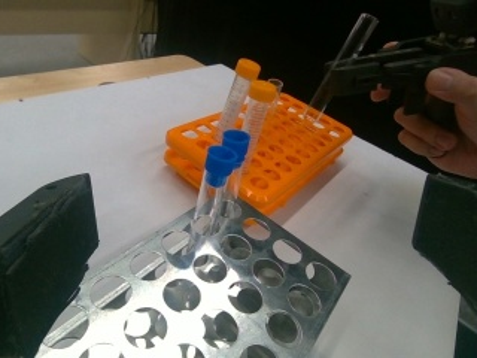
Starting at the camera, which would the arm touch after the longer straight move, the orange-capped tube at (248,69) or the cap at (221,158)?
the orange-capped tube
Taking the top-left corner as the origin, which would have the maximum y pixel coordinate, the cap at (221,158) or the orange-capped tube at (248,69)?
the cap
